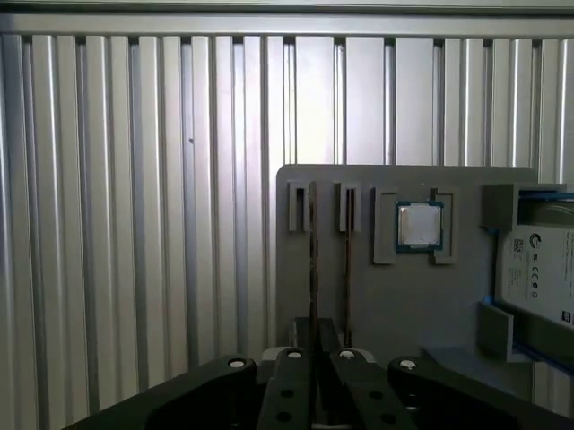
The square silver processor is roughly 0.03 meters across.
